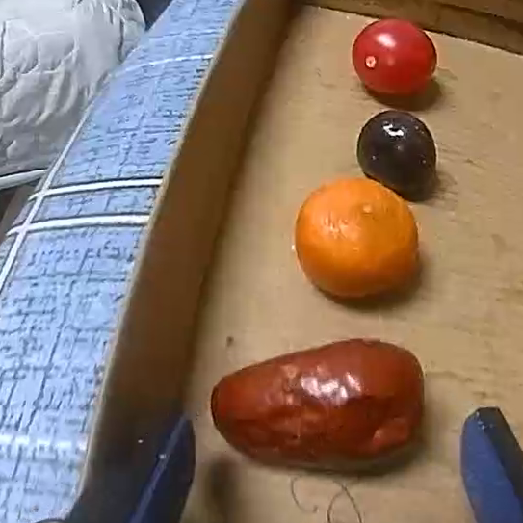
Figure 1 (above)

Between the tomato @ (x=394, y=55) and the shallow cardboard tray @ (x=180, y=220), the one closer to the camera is the shallow cardboard tray.
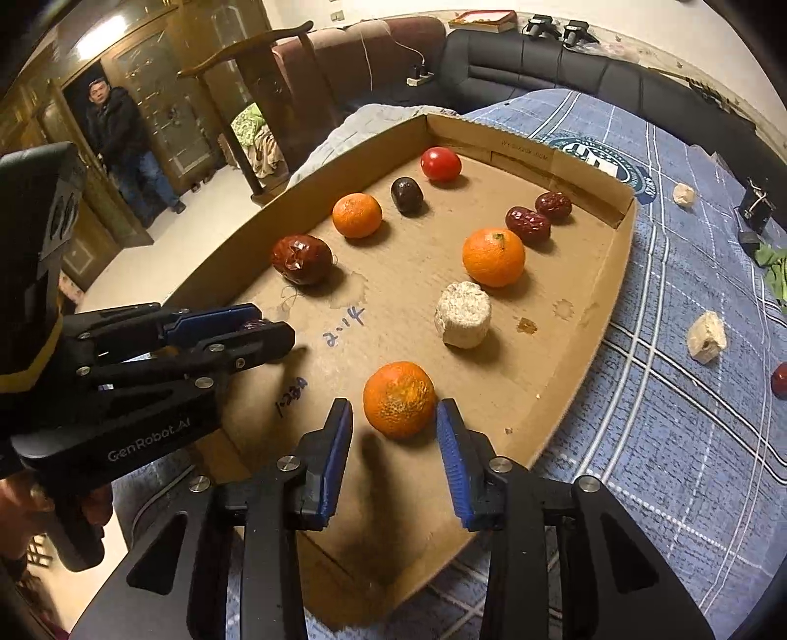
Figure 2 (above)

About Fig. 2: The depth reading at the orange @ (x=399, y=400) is 0.112 m.
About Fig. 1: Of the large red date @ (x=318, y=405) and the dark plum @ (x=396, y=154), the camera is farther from the dark plum.
